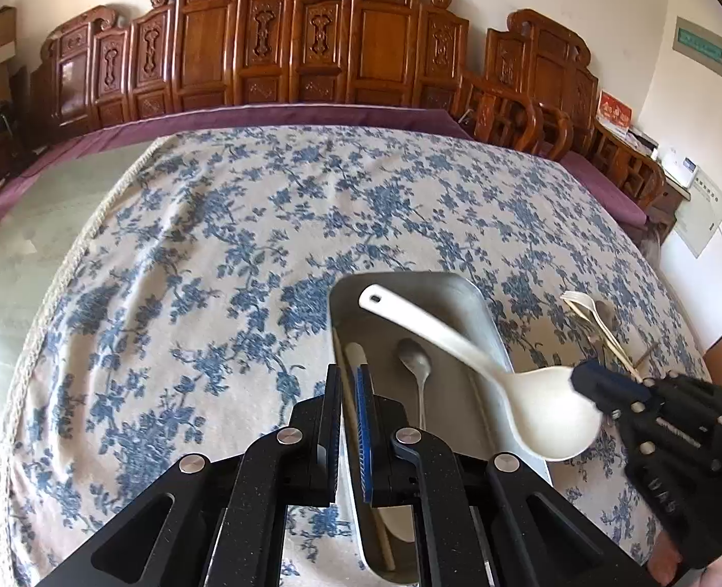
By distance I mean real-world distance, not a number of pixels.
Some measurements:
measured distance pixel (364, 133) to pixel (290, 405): 53.6 centimeters
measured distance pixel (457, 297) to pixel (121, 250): 37.5 centimeters
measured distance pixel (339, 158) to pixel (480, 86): 81.4 centimeters
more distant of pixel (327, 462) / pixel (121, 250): Pixel (121, 250)
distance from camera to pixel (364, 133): 57.0 centimeters
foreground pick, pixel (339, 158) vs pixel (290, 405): Pixel (290, 405)
